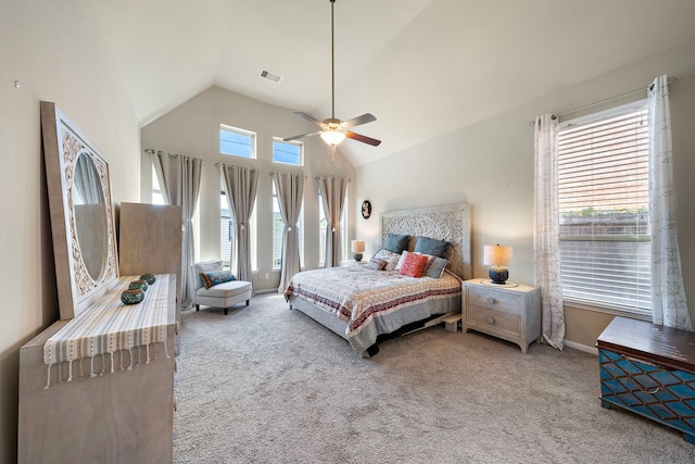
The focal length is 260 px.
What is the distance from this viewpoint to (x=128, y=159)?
10.2 ft

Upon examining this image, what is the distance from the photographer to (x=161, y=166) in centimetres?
414

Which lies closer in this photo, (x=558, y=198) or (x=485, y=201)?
(x=558, y=198)

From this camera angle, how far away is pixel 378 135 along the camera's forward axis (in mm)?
4965

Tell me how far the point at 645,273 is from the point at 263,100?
5937mm

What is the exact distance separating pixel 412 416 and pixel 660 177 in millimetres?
2845

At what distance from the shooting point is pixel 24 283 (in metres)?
1.09

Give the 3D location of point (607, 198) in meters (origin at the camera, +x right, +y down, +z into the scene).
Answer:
(2.64, -0.34, 2.63)

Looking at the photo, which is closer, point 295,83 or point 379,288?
point 379,288

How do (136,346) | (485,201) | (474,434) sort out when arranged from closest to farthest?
1. (136,346)
2. (474,434)
3. (485,201)

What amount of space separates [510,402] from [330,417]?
1.36 meters

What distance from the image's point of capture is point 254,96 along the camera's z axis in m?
4.93

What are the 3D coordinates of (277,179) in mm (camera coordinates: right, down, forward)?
(-1411, -1050, 5234)

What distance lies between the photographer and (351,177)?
6230mm

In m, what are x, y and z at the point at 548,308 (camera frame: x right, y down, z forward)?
(2.25, 0.85, 2.90)

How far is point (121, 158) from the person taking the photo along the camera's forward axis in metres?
2.73

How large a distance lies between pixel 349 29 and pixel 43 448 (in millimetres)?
4206

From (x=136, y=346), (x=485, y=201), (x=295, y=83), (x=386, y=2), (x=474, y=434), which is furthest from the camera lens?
(x=295, y=83)

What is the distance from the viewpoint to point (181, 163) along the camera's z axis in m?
4.29

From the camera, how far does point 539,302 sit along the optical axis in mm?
2959

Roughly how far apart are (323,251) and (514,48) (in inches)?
183

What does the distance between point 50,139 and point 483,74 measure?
3953mm

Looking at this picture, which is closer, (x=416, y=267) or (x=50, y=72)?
(x=50, y=72)
